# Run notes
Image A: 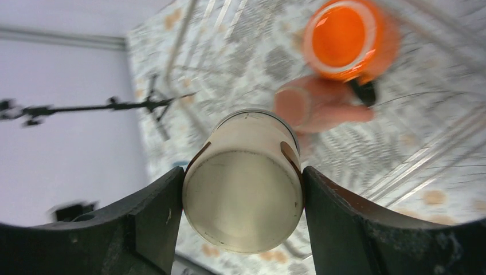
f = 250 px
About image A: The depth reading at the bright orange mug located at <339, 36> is 26 cm.
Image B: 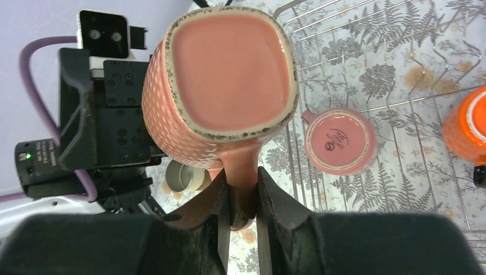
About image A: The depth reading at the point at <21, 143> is 63 cm.
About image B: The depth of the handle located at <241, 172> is 11 cm.
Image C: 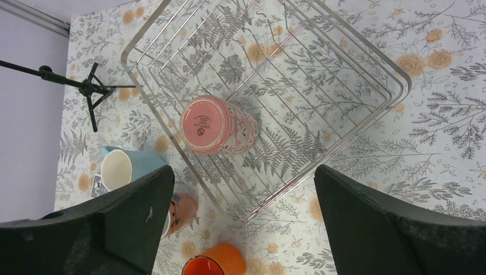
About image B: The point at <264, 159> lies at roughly 51 cm from the camera.
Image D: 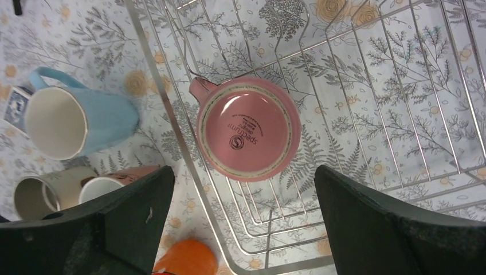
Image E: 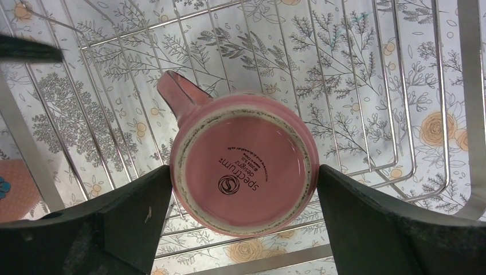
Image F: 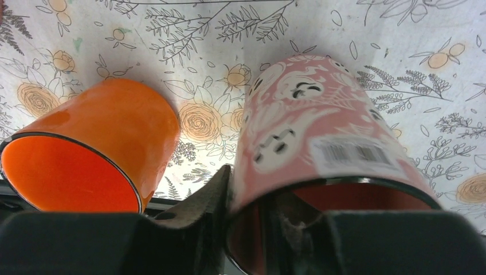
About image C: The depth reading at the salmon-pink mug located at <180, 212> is 44 cm.
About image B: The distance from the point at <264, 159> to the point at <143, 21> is 52 cm.
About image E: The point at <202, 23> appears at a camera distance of 25 cm.
